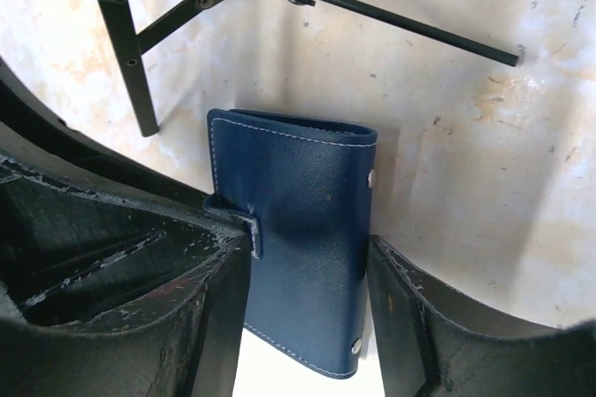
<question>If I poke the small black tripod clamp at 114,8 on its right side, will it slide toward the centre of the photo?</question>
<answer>No.</answer>
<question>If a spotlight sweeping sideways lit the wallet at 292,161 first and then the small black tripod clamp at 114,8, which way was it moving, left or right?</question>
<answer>Left.</answer>
